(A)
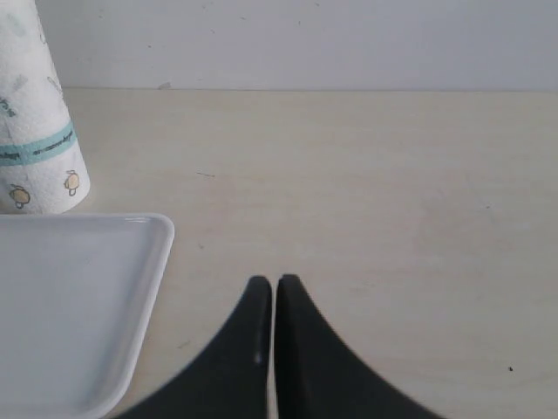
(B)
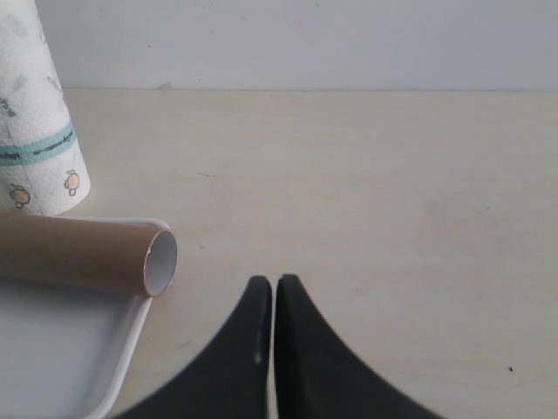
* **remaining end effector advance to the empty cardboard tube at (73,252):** 17.2 cm
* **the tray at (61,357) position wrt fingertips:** Left 14.6 cm / down 13.8 cm / forward 14.0 cm
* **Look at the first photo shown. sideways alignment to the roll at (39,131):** Left 20.5 cm
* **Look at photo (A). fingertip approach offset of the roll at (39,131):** 27.6 cm
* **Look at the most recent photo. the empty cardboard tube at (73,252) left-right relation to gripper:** Left
